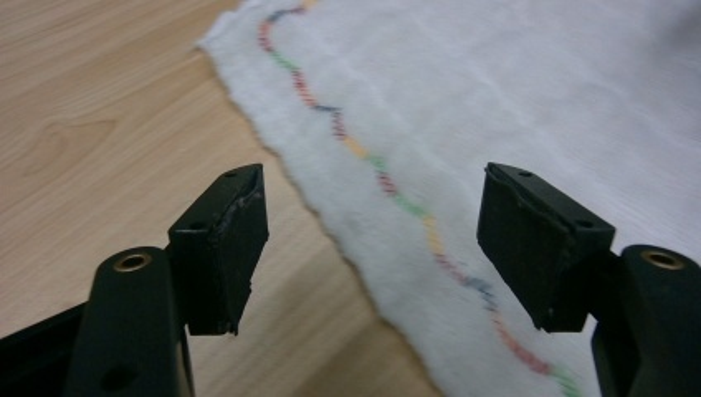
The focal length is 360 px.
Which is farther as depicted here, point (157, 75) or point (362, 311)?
point (157, 75)

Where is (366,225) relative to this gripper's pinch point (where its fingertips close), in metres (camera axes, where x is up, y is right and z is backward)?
(-0.008, -0.004, -0.022)

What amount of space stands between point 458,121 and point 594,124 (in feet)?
0.204

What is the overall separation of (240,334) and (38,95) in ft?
0.469

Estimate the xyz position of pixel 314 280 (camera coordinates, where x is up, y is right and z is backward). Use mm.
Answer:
(-28, -12, -123)

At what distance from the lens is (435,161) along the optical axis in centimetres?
14.8

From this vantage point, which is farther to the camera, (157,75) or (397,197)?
(157,75)

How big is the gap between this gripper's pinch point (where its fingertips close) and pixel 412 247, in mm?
27

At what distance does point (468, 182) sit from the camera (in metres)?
0.144

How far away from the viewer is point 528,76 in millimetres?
173

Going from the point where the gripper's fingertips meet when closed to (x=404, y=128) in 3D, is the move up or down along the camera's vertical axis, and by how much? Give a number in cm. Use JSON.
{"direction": "up", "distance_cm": 3.3}

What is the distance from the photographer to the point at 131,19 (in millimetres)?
183

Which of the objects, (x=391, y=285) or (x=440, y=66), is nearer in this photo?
(x=391, y=285)

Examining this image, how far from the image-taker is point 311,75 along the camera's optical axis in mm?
168

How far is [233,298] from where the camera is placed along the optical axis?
0.260 ft

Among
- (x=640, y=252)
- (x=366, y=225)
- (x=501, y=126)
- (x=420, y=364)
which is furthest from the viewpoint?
(x=501, y=126)

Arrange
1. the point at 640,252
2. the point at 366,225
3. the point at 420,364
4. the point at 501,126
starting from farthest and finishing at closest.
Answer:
the point at 501,126 > the point at 366,225 > the point at 420,364 > the point at 640,252

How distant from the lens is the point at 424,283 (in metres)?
0.124

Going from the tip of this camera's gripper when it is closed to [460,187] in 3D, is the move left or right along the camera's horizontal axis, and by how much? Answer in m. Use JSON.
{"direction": "right", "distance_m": 0.034}

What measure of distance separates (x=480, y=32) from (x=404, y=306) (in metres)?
0.150

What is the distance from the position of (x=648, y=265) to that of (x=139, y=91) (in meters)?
0.187

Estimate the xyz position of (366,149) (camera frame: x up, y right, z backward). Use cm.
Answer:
(2.0, 0.6, -14.9)

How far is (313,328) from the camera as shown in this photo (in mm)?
116

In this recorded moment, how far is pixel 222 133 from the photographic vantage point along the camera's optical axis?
15.1 cm

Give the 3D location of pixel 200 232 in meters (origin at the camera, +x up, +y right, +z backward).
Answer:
(-0.007, -0.029, -0.070)

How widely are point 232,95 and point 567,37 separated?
0.573 ft

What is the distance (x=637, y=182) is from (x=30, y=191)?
24.0cm
